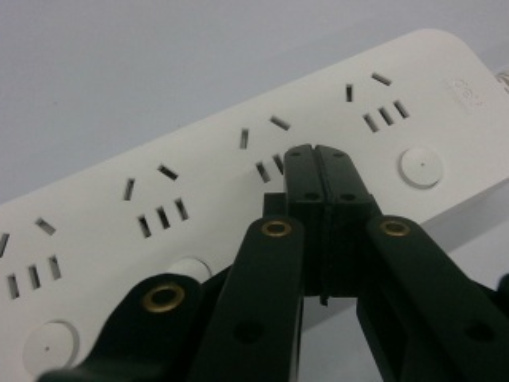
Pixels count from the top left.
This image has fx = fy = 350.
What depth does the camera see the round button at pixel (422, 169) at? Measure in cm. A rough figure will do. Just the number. 11
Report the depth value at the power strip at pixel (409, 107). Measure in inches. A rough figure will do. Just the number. 5
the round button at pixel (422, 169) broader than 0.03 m no
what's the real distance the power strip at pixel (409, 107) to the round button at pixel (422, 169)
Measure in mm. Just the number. 25
